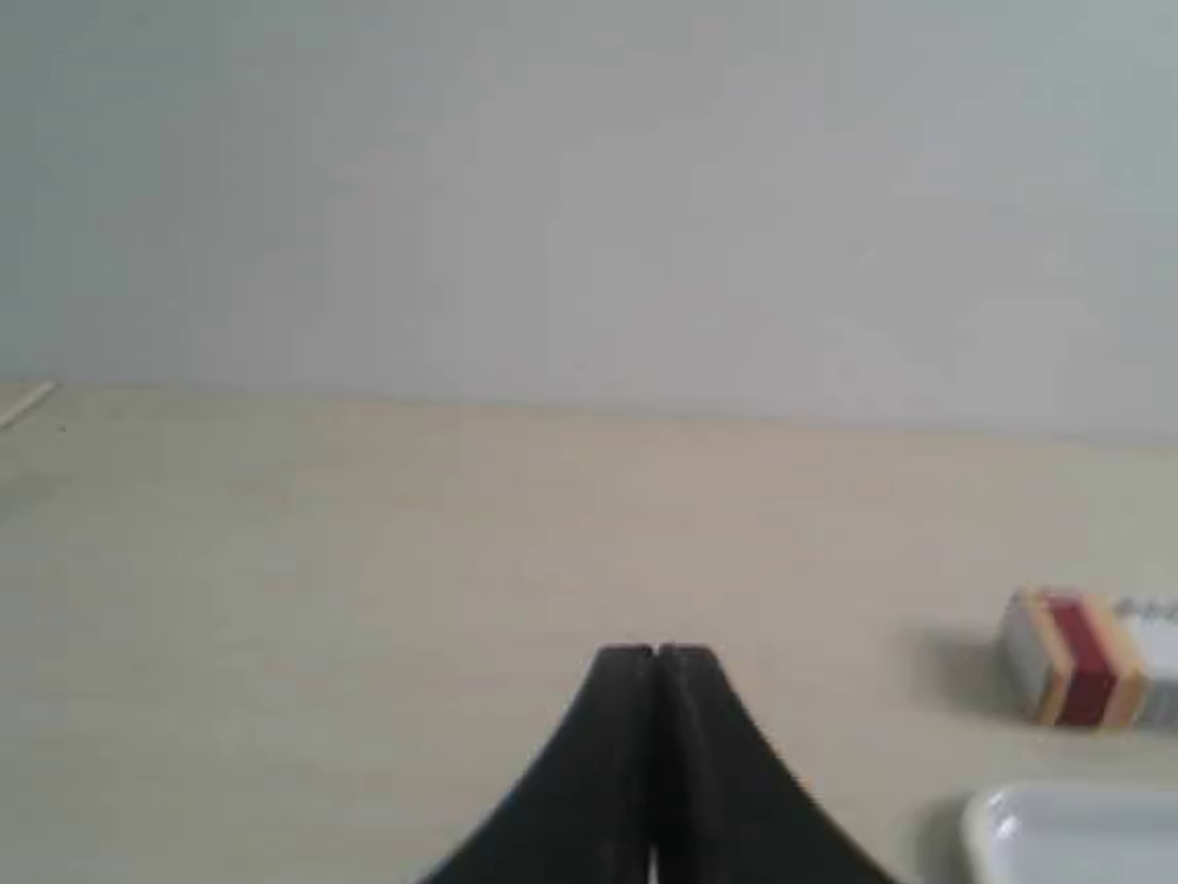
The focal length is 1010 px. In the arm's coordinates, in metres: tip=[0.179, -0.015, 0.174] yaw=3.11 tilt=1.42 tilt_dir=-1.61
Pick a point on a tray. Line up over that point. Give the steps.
Tray: pixel (1030, 845)
Spot straight below the gripper: below the image
Error right in the image ≈ 0.154 m
Error up in the image ≈ 0.174 m
Image right, in the arm's axes = (cos(yaw), sin(yaw)) = (cos(3.11), sin(3.11)) = (-1.000, 0.032)
Image up, in the arm's axes = (-sin(yaw), cos(yaw)) = (-0.032, -1.000)
Move = error right × image right + error up × image up = 0.154 × (-1.000, 0.032) + 0.174 × (-0.032, -1.000) = (-0.160, -0.169) m
Target = tip + move = (0.179, -0.015) + (-0.160, -0.169) = (0.019, -0.184) m
Distance to move = √((-0.160)² + (-0.169)²) = 0.233 m
Already lined up (within 0.02 m)? 0.233 ≥ 0.02, so no
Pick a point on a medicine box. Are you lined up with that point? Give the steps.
Medicine box: pixel (1158, 660)
Spot straight below the gripper: below the image
Error right in the image ≈ 0.228 m
Error up in the image ≈ 0.253 m
Image right, in the arm's axes = (cos(yaw), sin(yaw)) = (cos(3.11), sin(3.11)) = (-1.000, 0.032)
Image up, in the arm's axes = (-sin(yaw), cos(yaw)) = (-0.032, -1.000)
Move = error right × image right + error up × image up = 0.228 × (-1.000, 0.032) + 0.253 × (-0.032, -1.000) = (-0.236, -0.246) m
Target = tip + move = (0.179, -0.015) + (-0.236, -0.246) = (-0.057, -0.261) m
Distance to move = √((-0.236)² + (-0.246)²) = 0.341 m
Lined up (within 0.02 m)? 0.341 ≥ 0.02, so no
